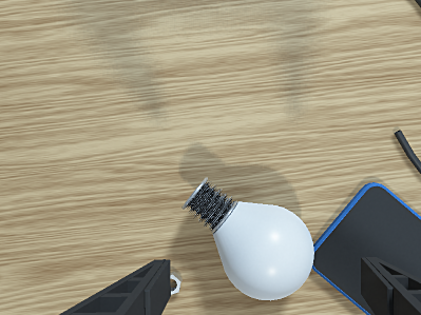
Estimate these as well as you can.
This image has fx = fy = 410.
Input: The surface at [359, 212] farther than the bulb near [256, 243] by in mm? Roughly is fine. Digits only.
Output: 41
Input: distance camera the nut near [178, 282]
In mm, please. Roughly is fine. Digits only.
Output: 286
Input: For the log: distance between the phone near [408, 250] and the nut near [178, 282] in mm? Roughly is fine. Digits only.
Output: 160
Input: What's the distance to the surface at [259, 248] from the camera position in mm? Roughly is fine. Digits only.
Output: 231
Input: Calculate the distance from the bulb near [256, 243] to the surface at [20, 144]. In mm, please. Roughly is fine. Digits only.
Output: 180
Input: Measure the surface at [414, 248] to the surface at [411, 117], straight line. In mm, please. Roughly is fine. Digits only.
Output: 91
